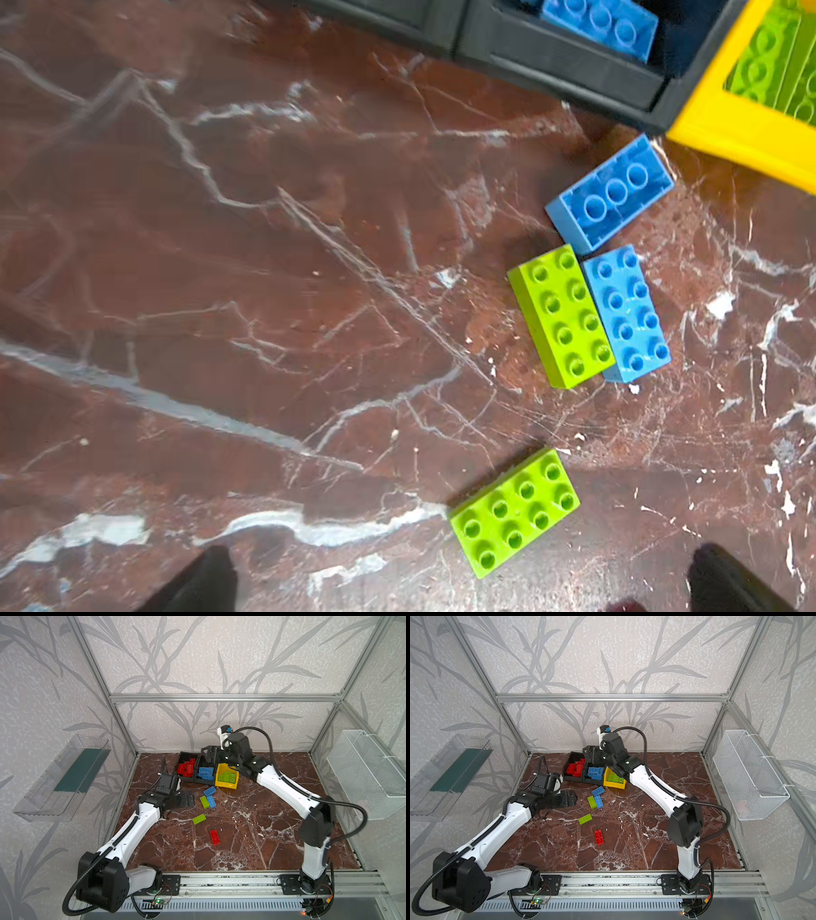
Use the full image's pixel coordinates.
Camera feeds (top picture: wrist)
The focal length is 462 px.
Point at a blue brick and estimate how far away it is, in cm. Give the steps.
Pixel: (627, 313)
Endpoints: (601, 256), (640, 376)
Size in the image = sqrt((640 - 601)^2 + (376 - 256)^2) = 126 px
True size ≈ 6.2 cm
Distance from the camera = focal length * true size / size in the image = 462 * 6.2 / 126 = 22.7 cm
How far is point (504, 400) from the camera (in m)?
0.245
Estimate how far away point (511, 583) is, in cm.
23.8
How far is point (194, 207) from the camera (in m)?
0.214
